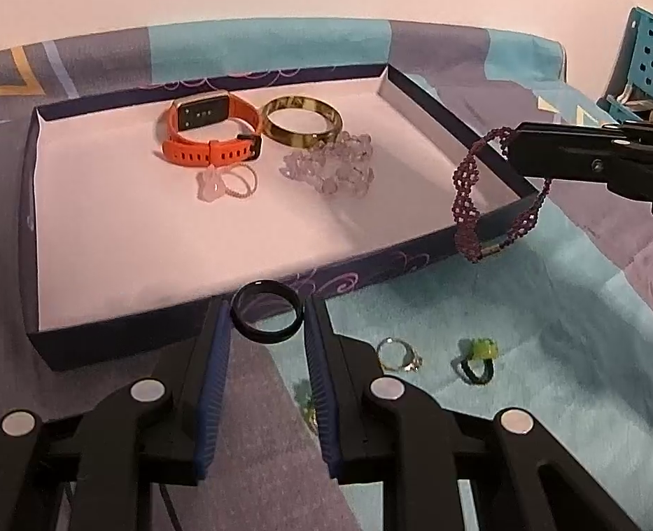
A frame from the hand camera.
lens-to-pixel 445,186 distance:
0.30m.
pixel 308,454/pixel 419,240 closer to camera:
Pixel 308,454.
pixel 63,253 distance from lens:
0.19m.
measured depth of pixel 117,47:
0.29m.
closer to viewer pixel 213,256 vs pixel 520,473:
Pixel 520,473.
